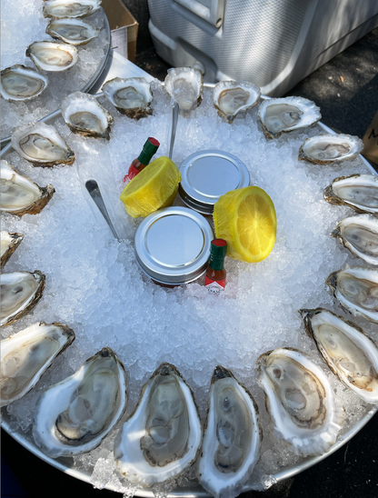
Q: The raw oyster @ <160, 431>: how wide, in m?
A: Looks like 0.060 metres.
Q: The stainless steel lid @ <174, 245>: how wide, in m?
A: Looks like 0.071 metres.
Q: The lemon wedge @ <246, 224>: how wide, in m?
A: Looks like 0.064 metres.
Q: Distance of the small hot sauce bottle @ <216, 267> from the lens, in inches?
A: I'd say 16.3 inches.
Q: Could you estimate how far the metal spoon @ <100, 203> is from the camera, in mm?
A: I'd estimate 461 millimetres.
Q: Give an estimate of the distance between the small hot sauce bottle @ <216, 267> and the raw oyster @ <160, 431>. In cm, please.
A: Estimated: 13.8 centimetres.
